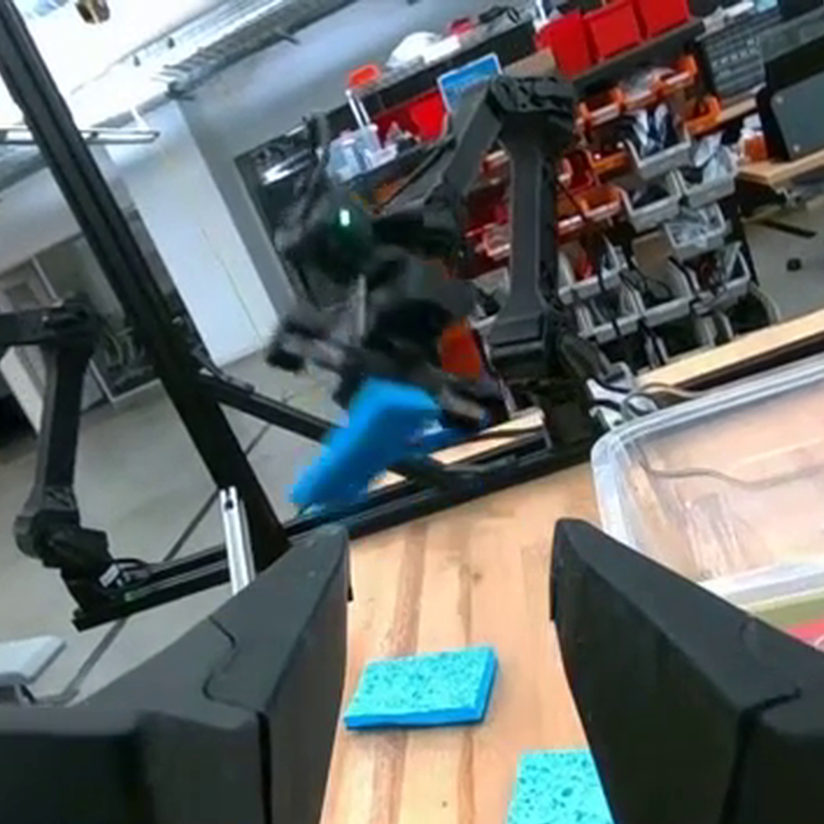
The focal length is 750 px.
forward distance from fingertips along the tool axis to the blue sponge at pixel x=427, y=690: 0.327 meters
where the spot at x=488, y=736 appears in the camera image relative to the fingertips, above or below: below
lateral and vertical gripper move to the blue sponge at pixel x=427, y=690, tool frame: right 0.028 meters and down 0.303 meters
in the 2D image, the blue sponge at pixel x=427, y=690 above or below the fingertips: below
